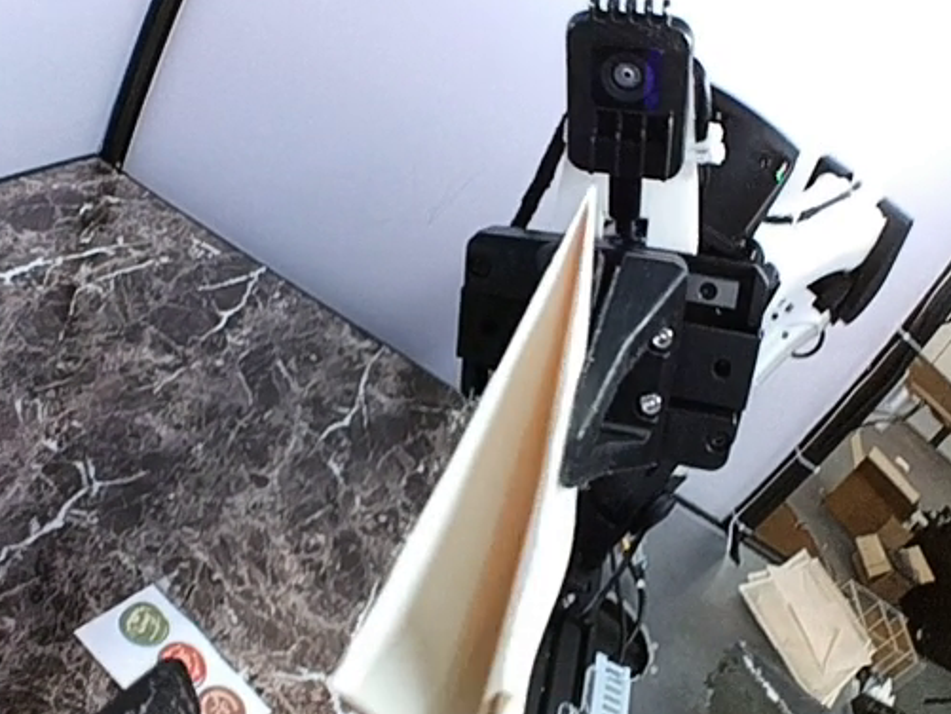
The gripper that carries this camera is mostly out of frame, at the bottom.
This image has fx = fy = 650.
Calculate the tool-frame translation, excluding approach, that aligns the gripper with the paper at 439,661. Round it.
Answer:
left: 0 cm, then up: 2 cm
